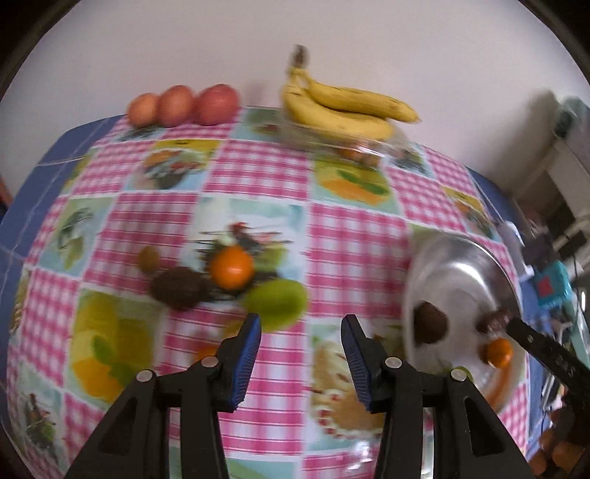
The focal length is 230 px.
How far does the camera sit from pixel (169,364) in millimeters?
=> 150 mm
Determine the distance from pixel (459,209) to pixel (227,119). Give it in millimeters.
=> 415 mm
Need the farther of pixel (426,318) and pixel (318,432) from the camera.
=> pixel (426,318)
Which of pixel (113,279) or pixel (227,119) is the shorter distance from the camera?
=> pixel (113,279)
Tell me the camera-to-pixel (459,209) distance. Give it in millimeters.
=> 304 mm
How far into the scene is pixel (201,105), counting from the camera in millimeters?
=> 271 mm
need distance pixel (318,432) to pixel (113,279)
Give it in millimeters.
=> 237 mm
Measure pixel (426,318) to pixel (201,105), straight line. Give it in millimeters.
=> 413 mm
